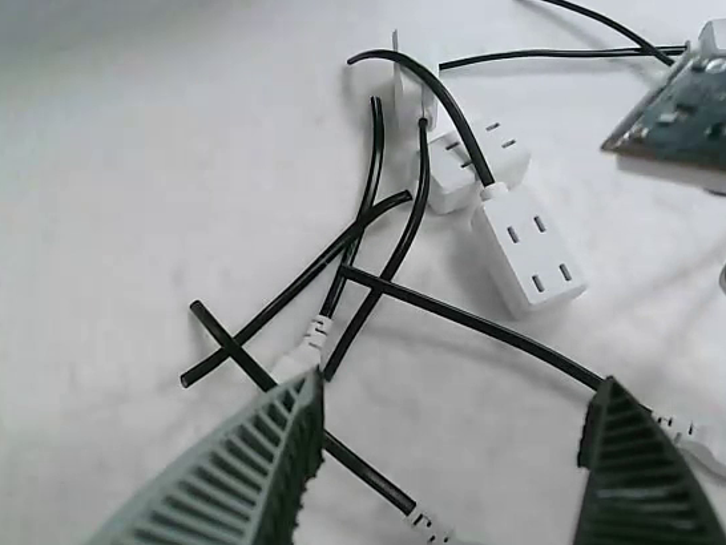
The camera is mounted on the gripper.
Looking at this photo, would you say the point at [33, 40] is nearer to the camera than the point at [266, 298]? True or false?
False.
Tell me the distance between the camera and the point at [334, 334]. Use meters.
0.235 meters.
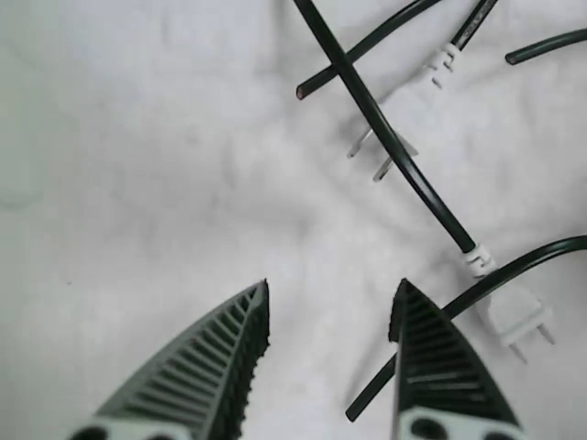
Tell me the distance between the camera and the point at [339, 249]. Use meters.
0.145 meters.
